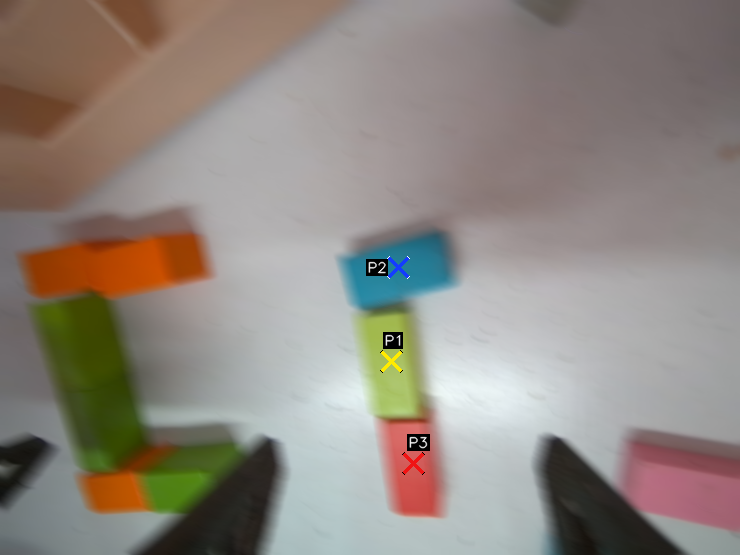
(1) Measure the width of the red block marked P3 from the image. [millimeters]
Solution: 32 mm
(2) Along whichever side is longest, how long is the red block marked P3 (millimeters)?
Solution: 62 mm
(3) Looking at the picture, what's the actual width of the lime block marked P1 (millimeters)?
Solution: 32 mm
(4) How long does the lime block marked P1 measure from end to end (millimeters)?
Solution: 64 mm
